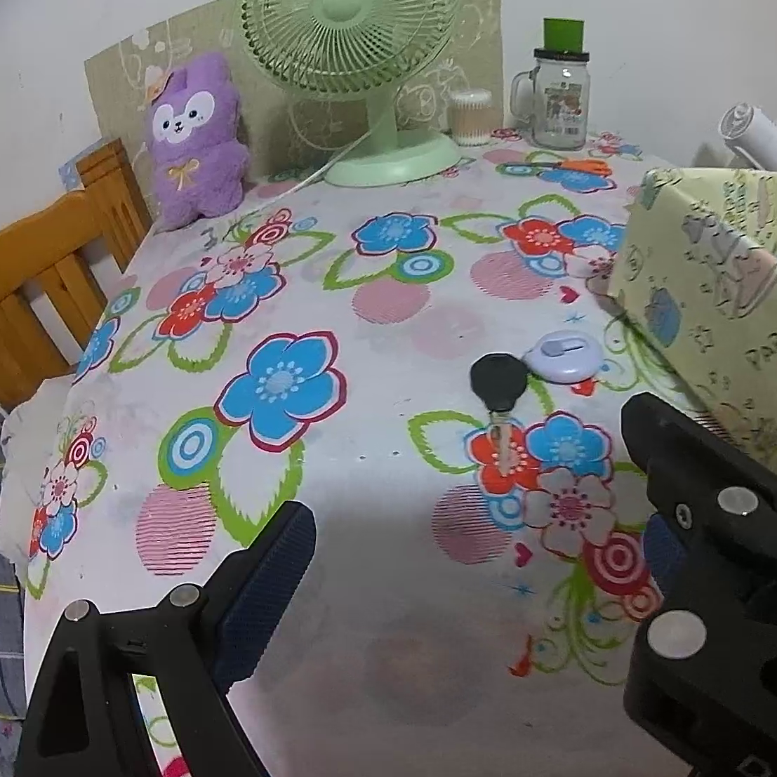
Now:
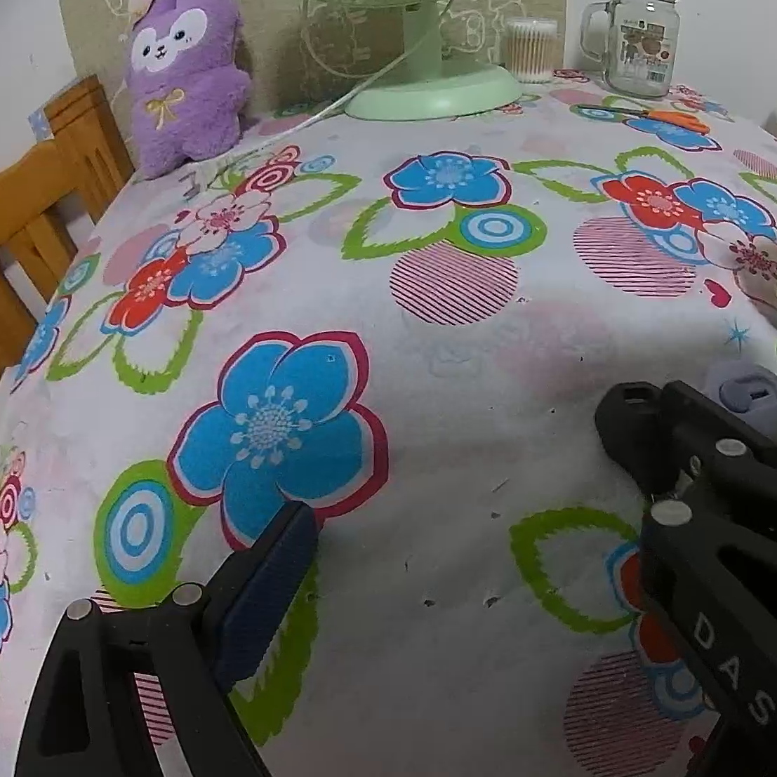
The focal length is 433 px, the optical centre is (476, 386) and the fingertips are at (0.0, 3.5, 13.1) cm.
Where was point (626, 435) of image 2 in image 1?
[484, 380]
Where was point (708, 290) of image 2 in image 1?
[561, 292]
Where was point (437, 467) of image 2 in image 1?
[373, 394]
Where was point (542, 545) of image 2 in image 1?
[425, 428]
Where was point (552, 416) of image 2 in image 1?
[439, 368]
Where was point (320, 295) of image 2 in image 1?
[309, 312]
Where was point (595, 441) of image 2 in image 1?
[463, 379]
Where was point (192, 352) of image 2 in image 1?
[227, 347]
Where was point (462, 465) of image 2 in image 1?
[386, 393]
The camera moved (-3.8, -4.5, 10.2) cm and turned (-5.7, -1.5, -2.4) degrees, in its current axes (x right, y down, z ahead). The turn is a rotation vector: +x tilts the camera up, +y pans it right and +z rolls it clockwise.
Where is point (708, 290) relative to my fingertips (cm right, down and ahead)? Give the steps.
In image 1: (561, 292)
Lens distortion: too large to triangulate
Depth by eye ≈ 17.4 cm
Right of the camera ≈ 10.6 cm
Down from the camera ≈ -4.4 cm
Offset = (right, down, depth) - fingertips = (10.6, -4.4, 17.4) - (0.0, 3.5, 13.1) = (10.6, -7.9, 4.3) cm
Between the fingers? no
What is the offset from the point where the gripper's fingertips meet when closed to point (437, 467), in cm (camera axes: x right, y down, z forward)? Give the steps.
In image 1: (373, 394)
Lens distortion: small
Without the rotation = (373, 394) rotated by (5.7, 1.5, 2.4) degrees = (385, 347)
Shift in y = 347 - 467 = -120 px
Pixels from centre = 347 - 386 = -39 px
Depth = (focal length * move down - pixels from centre * move ahead) / shift = (433 * (-4.5) - (-39) * 10.2) / (-120) = (-1948.5 - (-397.8)) / (-120) = -1550.7 / (-120) = 12.9 cm
Right of the camera = (x - centre x) * depth / focal length = (437 - 476) * 12.9 / 433 = -1.2 cm
Down from the camera = (y - centre y) * depth / focal length = (467 - 386) * 12.9 / 433 = 2.4 cm
Offset = (right, down, depth) - fingertips = (-1.2, 2.4, 12.9) - (0.0, 3.5, 13.1) = (-1.2, -1.1, -0.2) cm
Between the fingers? maybe
